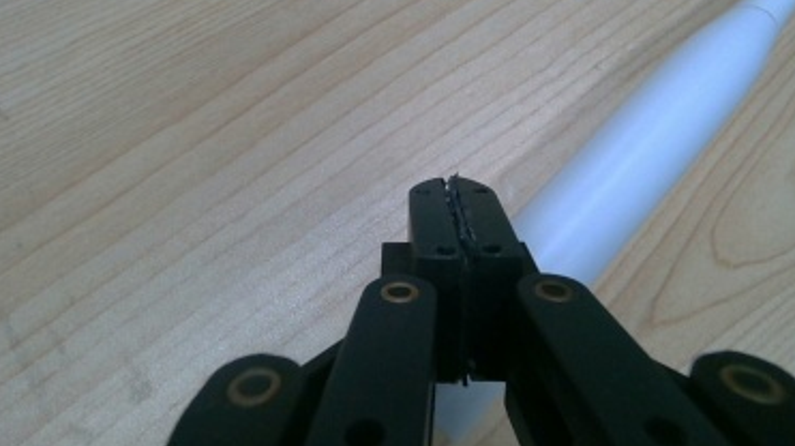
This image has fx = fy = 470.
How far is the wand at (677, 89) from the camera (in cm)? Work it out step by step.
Physical span ≈ 2.6 cm
Edges: (655, 69), (718, 127)
Span in the image = sqrt((718 - 655)^2 + (127 - 69)^2) = 86 px
Depth = focal length * physical span / span in the image = 470 * 2.6 / 86 = 14.2 cm
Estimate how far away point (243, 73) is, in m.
0.147
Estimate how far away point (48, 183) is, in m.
0.133
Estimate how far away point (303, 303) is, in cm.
12.5
